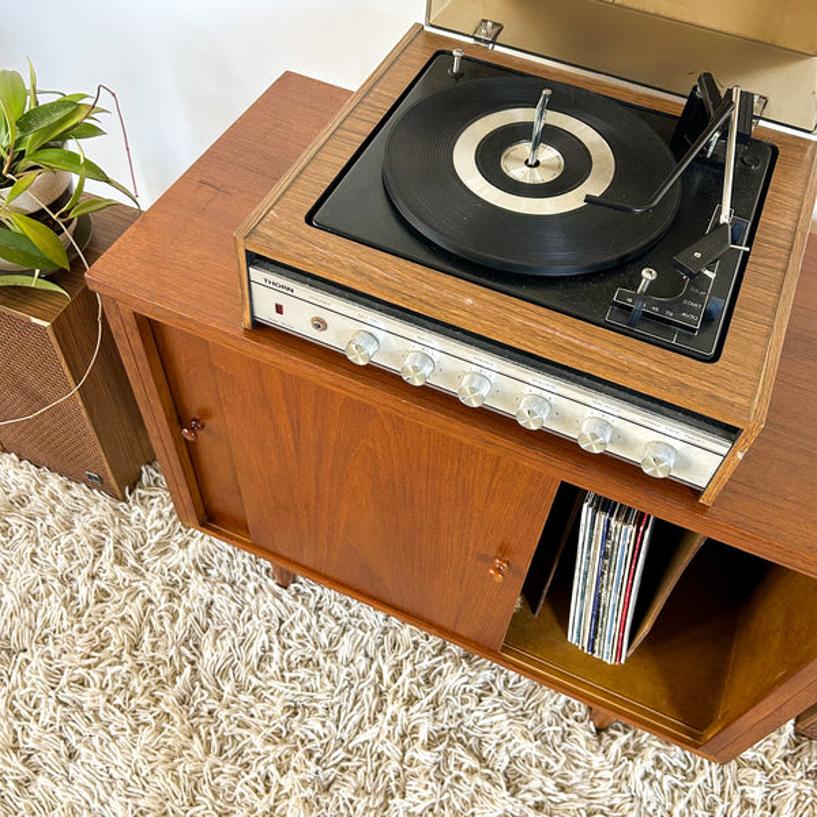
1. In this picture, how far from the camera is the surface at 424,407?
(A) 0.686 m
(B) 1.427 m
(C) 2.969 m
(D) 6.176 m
(B)
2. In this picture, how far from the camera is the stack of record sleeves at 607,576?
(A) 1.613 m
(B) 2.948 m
(A)
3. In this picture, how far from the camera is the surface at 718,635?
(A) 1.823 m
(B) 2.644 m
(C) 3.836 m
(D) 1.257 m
(A)
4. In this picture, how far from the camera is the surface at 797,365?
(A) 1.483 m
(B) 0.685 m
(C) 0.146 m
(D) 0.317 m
(A)
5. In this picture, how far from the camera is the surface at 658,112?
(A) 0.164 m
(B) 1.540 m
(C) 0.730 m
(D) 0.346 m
(B)
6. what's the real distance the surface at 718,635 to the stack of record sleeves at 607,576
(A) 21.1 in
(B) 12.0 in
(B)
